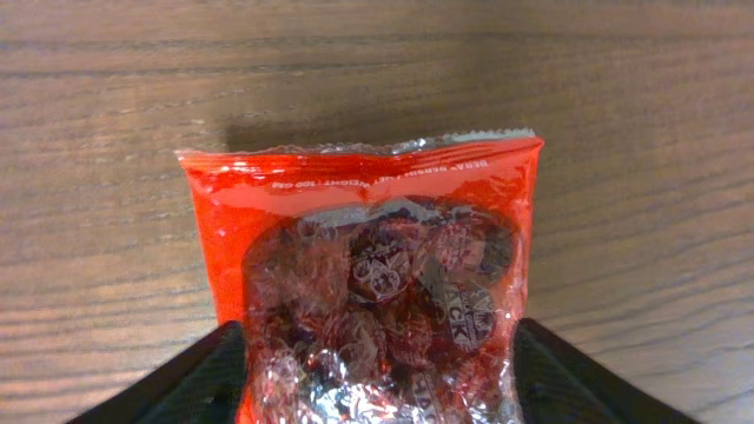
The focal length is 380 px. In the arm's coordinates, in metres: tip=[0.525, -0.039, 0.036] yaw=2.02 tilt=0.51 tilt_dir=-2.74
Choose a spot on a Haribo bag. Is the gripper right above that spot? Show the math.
Haribo bag: at (368, 237)
Spot straight below the gripper: (372, 344)
Error right in the picture ≈ -0.001 m
Error up in the picture ≈ 0.028 m
Picture right, in the arm's axes = (cos(yaw), sin(yaw)) = (cos(2.02), sin(2.02)) = (-0.434, 0.901)
Picture up, in the arm's axes = (-sin(yaw), cos(yaw)) = (-0.901, -0.434)
Move = error right · picture right + error up · picture up = -0.001 · (-0.434, 0.901) + 0.028 · (-0.901, -0.434) = (-0.025, -0.013) m
Target = tip + move = (0.525, -0.039) + (-0.025, -0.013) = (0.500, -0.052) m
Distance to move = √((-0.025)² + (-0.013)²) = 0.028 m
Lined up (within 0.02 m)? 0.028 ≥ 0.02, so no
